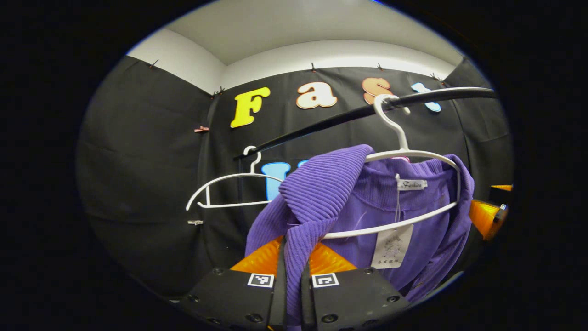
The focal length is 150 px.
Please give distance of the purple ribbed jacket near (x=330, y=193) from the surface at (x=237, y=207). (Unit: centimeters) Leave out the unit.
84.8
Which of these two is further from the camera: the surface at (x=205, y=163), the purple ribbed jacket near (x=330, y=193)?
surface at (x=205, y=163)
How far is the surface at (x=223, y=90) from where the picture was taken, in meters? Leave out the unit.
1.003
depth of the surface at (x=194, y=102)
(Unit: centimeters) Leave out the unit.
84.1
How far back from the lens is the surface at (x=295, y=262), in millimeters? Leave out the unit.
90
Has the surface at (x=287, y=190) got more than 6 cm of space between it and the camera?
yep
